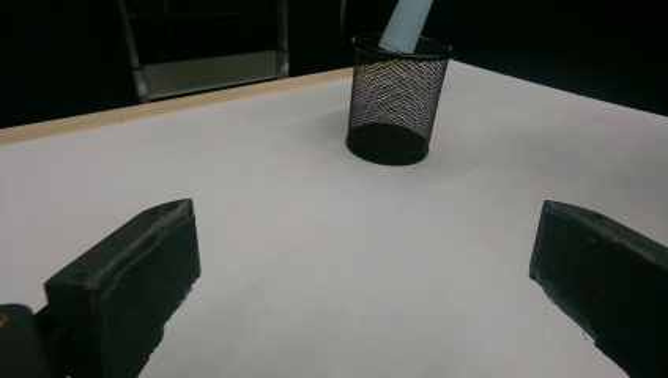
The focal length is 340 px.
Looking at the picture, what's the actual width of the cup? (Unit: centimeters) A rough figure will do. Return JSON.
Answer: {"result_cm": 7}
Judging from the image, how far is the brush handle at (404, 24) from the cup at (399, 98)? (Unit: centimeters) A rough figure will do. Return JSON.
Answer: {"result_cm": 6}
